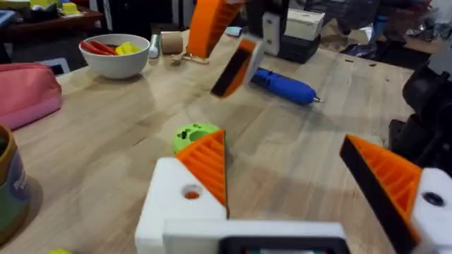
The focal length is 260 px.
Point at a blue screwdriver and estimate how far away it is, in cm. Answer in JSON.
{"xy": [284, 87], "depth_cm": 57.1}
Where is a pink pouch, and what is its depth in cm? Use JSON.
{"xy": [30, 87], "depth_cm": 44.4}
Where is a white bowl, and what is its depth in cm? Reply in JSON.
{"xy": [115, 66], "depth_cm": 55.4}
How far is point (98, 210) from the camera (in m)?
0.323
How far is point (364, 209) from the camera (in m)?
0.357
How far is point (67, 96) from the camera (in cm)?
53.1
